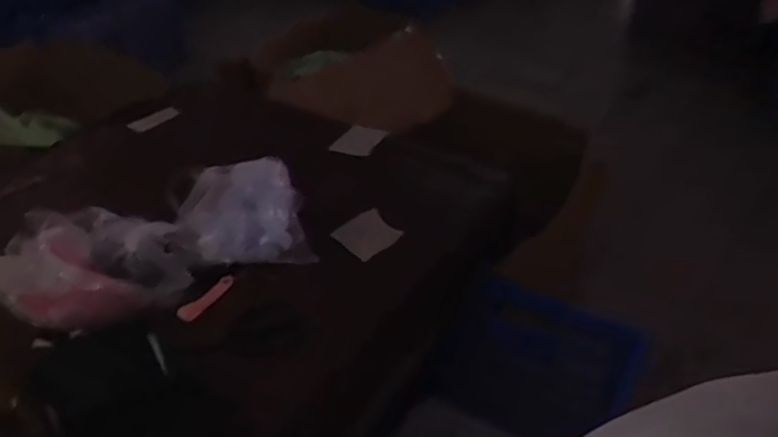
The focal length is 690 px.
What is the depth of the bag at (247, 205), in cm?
103.0
